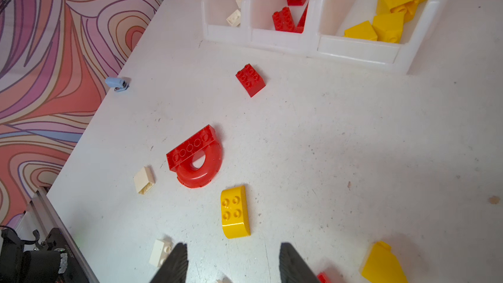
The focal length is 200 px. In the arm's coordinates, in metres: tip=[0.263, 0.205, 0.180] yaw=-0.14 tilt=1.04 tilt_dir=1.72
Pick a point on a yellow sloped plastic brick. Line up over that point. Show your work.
Yellow sloped plastic brick: pixel (383, 272)
Spot straight below the gripper: (295, 259)
Offset right in the picture ~ 0.078 m
Offset up in the picture ~ -0.009 m
Picture right, in the arm's axes = (cos(yaw), sin(yaw)) = (cos(-0.14), sin(-0.14)) = (0.990, -0.140)
Picture up, in the arm's axes = (-sin(yaw), cos(yaw)) = (0.140, 0.990)
Move = offset right * picture right + offset up * picture up = 0.078 * (0.990, -0.140) + (-0.009) * (0.140, 0.990) = (0.076, -0.020) m
Target = tip + move = (0.263, 0.205) + (0.076, -0.020) = (0.339, 0.185) m
Distance to move = sqrt(0.076**2 + (-0.020)**2) = 0.079 m
Lined up already (within 0.02 m)? 0.079 >= 0.02, so no
